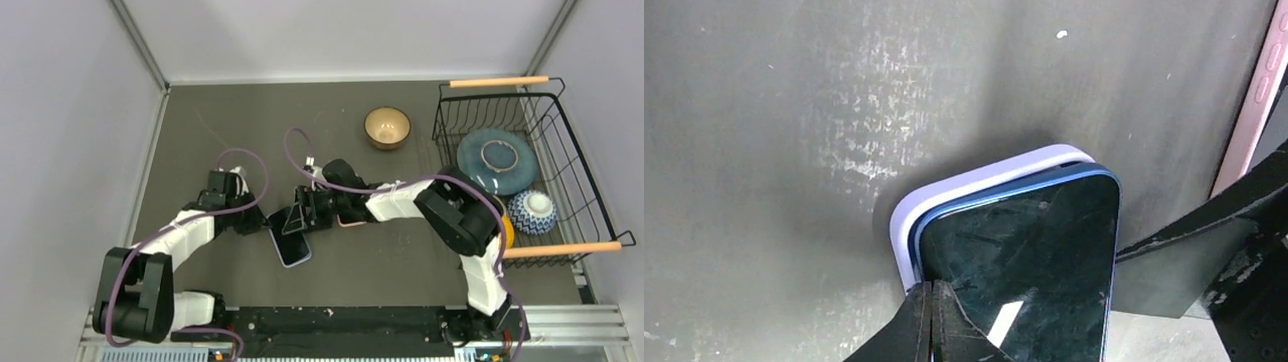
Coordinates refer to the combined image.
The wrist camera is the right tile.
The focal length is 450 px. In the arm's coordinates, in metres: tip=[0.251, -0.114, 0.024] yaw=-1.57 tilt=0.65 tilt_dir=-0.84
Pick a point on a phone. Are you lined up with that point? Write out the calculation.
Phone: at (1037, 270)
Where the gripper would land if it went straight down: (913, 274)
Error right in the image ≈ 0.037 m
Error up in the image ≈ 0.004 m
Image right, in the arm's axes = (cos(yaw), sin(yaw)) = (cos(-1.57), sin(-1.57)) = (0.001, -1.000)
Image up, in the arm's axes = (-sin(yaw), cos(yaw)) = (1.000, 0.001)
Move = error right × image right + error up × image up = 0.037 × (0.001, -1.000) + 0.004 × (1.000, 0.001) = (0.004, -0.037) m
Target = tip + move = (0.251, -0.114) + (0.004, -0.037) = (0.255, -0.151) m
Distance to move = √(0.004² + (-0.037)²) = 0.037 m
Lined up (within 0.02 m)? 0.037 ≥ 0.02, so no
